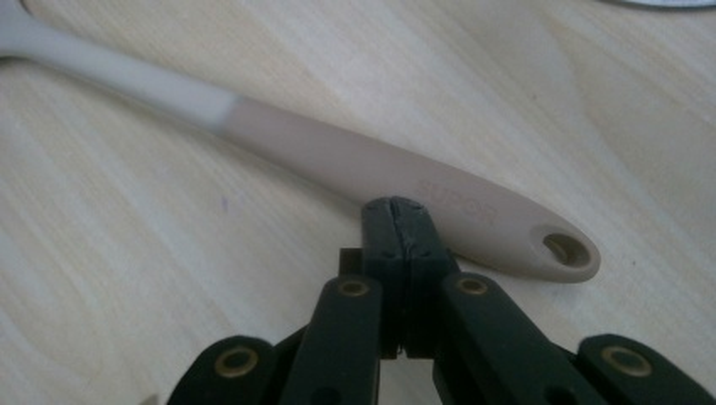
Q1. What's the z-distance of pixel (554, 365) from the camera, in mm?
A1. 51mm

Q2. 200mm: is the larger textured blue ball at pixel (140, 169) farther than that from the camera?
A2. I can't spot any larger textured blue ball.

Q3. I need to know if the tan handle at pixel (338, 156) is closer than 200mm to the camera.
A3. yes

